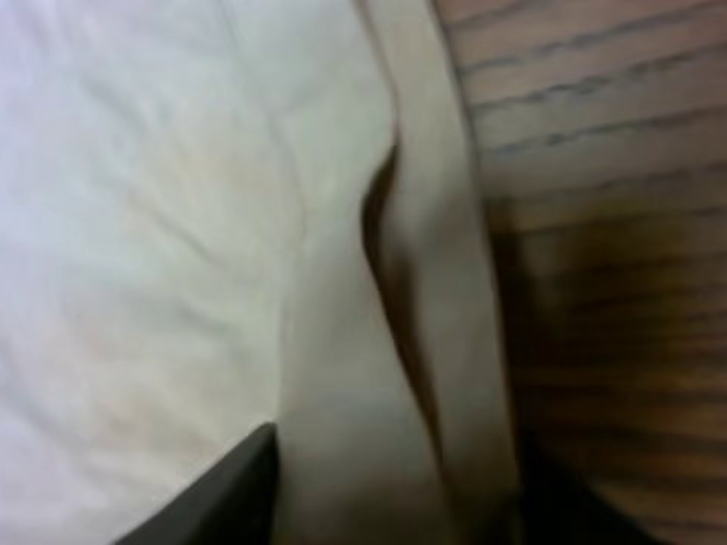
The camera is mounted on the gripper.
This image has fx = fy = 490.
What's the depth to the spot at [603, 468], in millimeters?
102
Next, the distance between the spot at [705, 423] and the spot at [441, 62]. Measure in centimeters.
9.0
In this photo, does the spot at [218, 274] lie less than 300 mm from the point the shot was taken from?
Yes.
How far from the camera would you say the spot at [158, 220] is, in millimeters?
129
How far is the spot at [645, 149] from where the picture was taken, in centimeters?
9.3
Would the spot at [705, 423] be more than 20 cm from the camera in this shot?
No.
